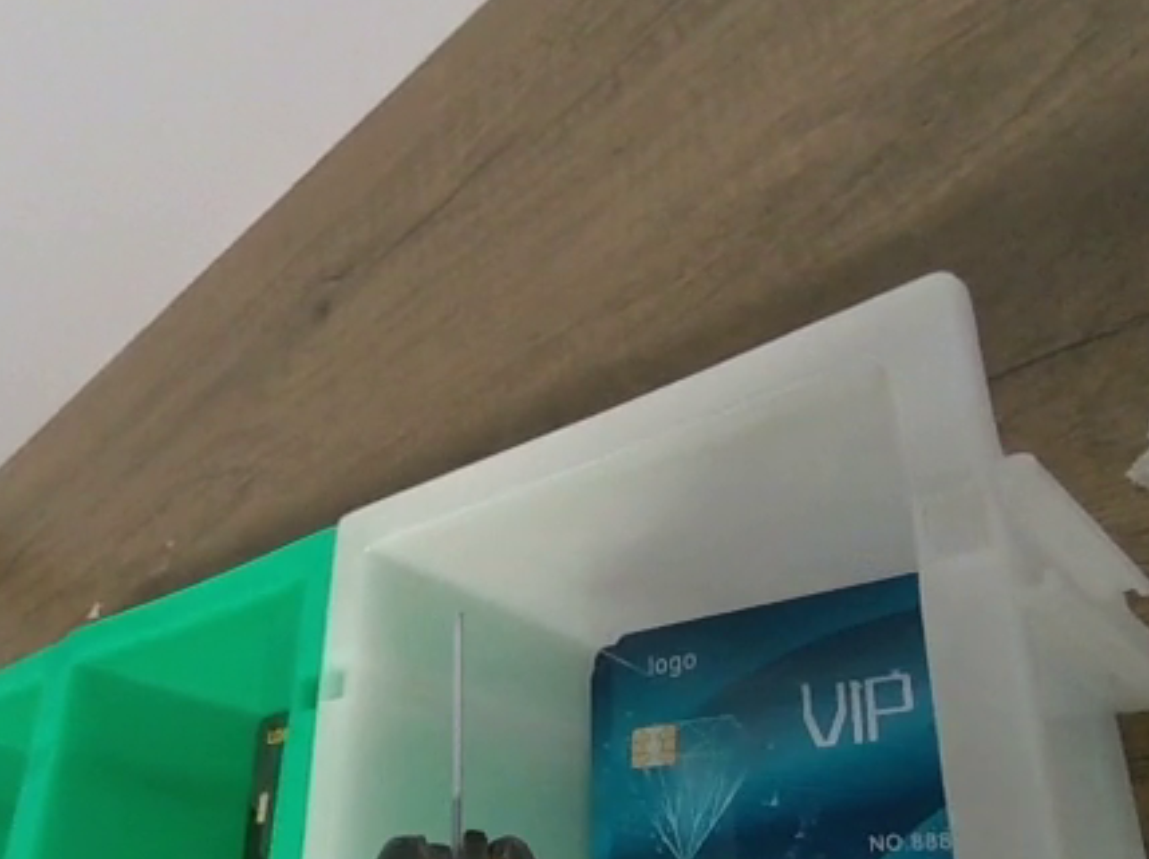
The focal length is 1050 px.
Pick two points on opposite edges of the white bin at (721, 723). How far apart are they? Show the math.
Physical span ≈ 12.9 cm
Edge pixels: (320, 723), (1115, 723)
Span in pixels = 1115 - 320 = 795 px
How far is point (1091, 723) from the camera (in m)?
0.154
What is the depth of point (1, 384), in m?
0.597
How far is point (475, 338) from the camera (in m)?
0.336
